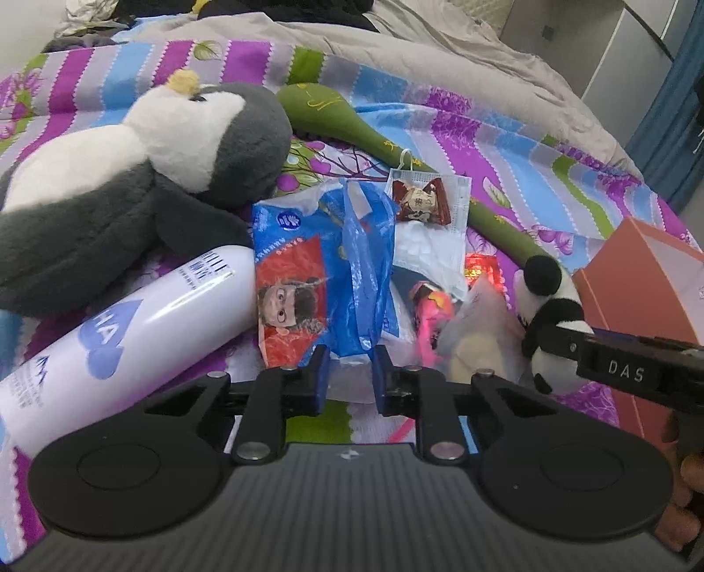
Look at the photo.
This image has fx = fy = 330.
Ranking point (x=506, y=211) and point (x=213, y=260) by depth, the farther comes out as point (x=506, y=211).
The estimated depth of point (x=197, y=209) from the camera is 219 mm.
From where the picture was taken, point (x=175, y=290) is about 176 mm away.
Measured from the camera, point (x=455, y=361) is 205 mm away.
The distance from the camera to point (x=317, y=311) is 167 mm.
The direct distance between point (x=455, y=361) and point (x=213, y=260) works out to 170 mm.
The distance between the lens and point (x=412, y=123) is 437 mm.
